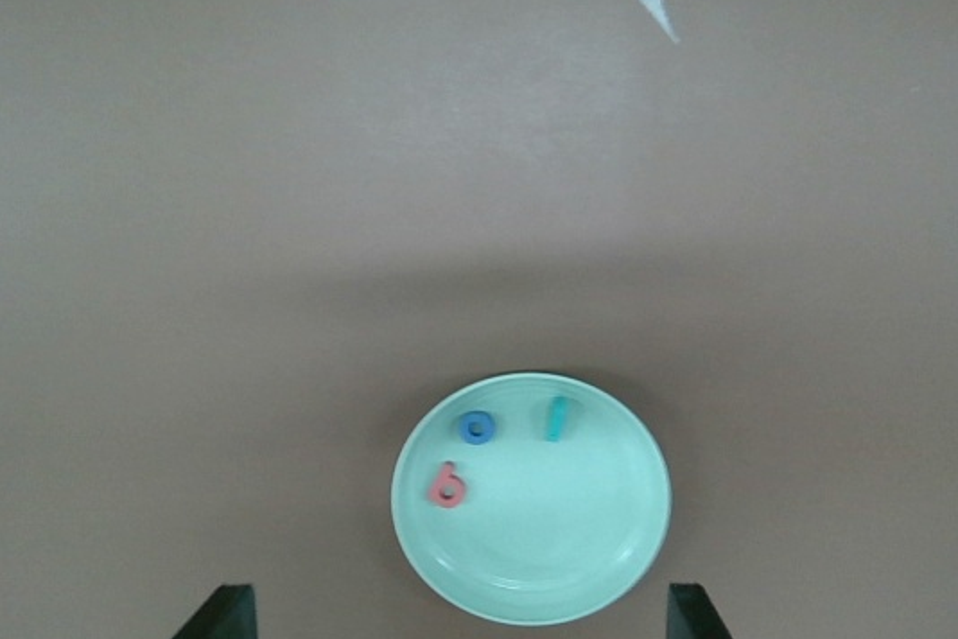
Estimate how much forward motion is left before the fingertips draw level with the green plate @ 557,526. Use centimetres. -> around 35.0 centimetres
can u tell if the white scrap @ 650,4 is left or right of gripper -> right
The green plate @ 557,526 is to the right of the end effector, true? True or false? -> true
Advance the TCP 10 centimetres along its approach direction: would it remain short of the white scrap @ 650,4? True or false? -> true
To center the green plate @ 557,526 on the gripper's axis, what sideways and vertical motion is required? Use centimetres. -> 4.7 centimetres to the right; 11.2 centimetres down
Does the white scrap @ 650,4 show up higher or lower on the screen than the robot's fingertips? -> higher
